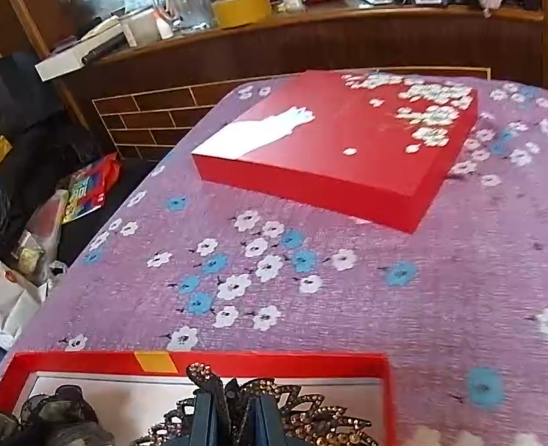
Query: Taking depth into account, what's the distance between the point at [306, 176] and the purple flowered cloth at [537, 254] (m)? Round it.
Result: About 0.20m apart.
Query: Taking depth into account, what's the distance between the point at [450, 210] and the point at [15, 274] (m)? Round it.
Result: About 0.85m apart.
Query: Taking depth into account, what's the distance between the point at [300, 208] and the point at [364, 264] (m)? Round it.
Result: About 0.09m apart.
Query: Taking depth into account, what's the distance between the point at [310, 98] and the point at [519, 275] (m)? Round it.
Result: About 0.30m apart.
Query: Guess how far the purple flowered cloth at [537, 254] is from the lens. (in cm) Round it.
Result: It's 26cm away.
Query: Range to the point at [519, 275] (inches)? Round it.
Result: Somewhere near 10in.
